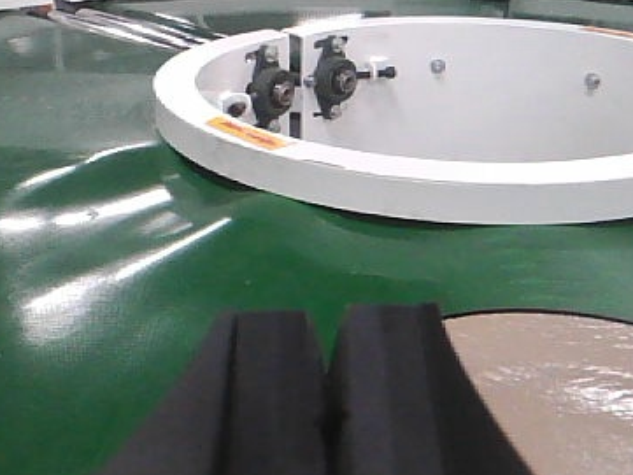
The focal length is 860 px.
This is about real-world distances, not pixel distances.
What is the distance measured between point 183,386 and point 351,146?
100.8cm

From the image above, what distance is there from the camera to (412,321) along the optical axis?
0.108 metres

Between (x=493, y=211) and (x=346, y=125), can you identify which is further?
(x=346, y=125)

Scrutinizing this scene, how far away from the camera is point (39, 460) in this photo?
373 millimetres

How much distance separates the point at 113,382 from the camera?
42.3 cm

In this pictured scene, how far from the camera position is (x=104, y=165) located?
2.245 feet

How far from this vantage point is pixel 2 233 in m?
0.569

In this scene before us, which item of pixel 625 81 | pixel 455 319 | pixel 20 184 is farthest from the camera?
pixel 625 81

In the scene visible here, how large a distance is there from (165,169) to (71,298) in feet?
0.669

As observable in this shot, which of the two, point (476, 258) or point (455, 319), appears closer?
point (455, 319)

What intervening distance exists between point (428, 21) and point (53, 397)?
0.812 m

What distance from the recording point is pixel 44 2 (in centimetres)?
129.3

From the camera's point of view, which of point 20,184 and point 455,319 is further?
point 20,184

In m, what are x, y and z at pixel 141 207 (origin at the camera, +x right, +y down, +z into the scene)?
(-0.123, -0.021, 0.612)

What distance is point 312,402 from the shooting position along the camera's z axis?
0.331 ft

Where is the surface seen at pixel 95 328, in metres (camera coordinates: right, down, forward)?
(-0.116, 0.048, 0.466)

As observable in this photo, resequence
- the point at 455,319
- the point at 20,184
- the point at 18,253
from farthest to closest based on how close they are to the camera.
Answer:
the point at 20,184 → the point at 18,253 → the point at 455,319

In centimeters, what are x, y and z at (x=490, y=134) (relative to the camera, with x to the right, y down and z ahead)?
(22.9, -13.5, 112.7)

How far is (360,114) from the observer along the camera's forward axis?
109.5 cm

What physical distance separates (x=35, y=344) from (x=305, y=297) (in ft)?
0.483

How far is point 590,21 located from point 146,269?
39.81 inches

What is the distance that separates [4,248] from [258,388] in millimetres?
485

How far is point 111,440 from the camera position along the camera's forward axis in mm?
385
